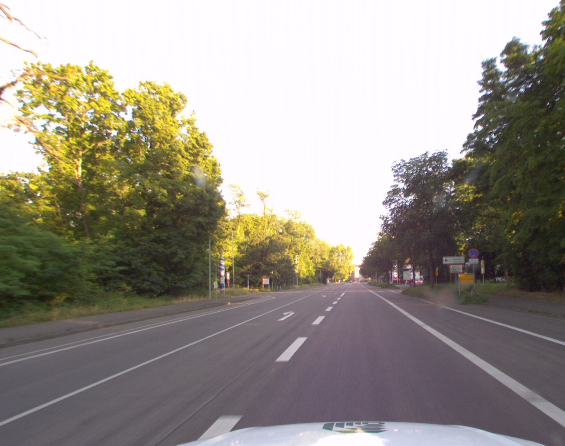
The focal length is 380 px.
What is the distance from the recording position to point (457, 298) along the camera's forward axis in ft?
74.5

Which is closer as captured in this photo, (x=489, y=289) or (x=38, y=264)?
(x=38, y=264)

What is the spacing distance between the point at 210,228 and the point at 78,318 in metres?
14.0

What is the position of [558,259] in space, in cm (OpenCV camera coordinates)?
(1730, 206, 2120)

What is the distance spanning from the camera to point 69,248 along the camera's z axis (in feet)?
80.3

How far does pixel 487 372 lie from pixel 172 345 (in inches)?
313

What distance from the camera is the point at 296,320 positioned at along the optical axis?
583 inches

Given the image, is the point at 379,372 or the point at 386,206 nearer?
the point at 379,372

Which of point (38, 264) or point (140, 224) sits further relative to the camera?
point (140, 224)

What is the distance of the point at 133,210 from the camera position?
107 ft

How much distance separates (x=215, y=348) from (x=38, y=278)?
18.9m

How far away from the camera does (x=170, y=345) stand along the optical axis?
1051 cm

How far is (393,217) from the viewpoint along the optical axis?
30125 millimetres

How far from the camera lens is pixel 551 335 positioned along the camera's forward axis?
9145 mm

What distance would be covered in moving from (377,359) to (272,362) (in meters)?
2.01

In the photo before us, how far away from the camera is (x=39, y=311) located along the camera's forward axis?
21490 mm

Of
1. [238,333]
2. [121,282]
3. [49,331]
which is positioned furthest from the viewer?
[121,282]

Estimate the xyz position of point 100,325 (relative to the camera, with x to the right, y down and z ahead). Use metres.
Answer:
(-7.88, 4.61, 18.11)

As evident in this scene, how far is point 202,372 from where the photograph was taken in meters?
6.77

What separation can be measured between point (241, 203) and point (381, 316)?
221 ft

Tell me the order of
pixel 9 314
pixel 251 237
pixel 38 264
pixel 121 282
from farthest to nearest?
pixel 251 237, pixel 121 282, pixel 38 264, pixel 9 314

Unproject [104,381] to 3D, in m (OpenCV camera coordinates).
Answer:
(-2.95, 2.68, 6.75)

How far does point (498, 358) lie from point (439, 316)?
8.87 metres
